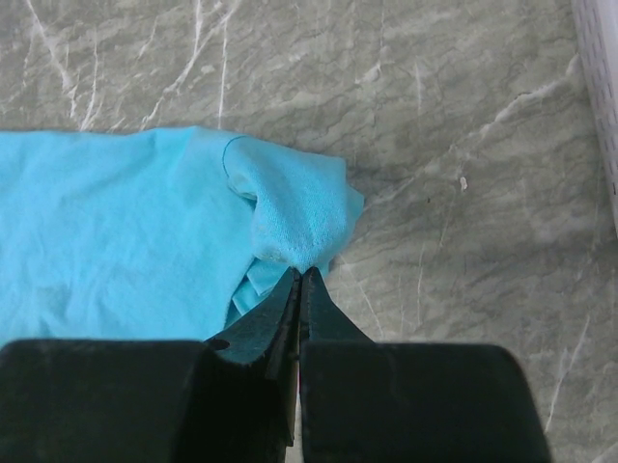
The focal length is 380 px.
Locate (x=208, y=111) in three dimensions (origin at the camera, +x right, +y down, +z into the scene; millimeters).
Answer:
(-71, -77, 246)

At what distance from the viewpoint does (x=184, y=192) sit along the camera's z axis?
24.1 centimetres

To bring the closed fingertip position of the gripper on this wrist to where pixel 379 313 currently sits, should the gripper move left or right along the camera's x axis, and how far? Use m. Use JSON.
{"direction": "right", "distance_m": 0.044}

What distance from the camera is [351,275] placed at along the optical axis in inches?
9.18

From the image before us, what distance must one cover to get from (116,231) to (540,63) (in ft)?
0.932

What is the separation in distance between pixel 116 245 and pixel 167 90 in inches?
4.45

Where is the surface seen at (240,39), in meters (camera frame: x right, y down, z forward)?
(-0.048, -0.120, 0.238)

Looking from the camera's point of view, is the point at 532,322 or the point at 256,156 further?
the point at 532,322

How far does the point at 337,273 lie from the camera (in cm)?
23.5

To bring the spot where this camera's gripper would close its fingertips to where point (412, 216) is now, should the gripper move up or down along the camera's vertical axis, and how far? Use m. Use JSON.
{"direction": "up", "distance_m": 0.026}

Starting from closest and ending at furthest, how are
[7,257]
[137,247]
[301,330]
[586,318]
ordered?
[301,330], [586,318], [137,247], [7,257]

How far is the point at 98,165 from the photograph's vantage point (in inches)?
10.31

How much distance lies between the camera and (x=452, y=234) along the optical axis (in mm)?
219

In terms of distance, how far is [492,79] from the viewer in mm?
209

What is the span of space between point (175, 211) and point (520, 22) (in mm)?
231

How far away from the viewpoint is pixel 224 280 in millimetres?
230

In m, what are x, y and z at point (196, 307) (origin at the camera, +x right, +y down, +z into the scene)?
(-0.077, 0.050, 0.243)

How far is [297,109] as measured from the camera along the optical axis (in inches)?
9.20

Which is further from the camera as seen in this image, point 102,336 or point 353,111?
point 102,336

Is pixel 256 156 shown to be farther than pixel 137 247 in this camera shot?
No

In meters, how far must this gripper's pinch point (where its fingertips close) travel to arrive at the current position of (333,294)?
0.091

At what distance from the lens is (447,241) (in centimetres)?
22.0

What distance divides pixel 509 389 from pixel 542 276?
211mm

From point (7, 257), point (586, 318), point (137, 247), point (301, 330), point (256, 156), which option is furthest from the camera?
point (7, 257)

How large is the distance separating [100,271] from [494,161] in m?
0.266

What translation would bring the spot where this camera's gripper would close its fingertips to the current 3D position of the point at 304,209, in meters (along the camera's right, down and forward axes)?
(0.000, -0.027, 0.015)

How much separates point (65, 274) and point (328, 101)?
0.748ft
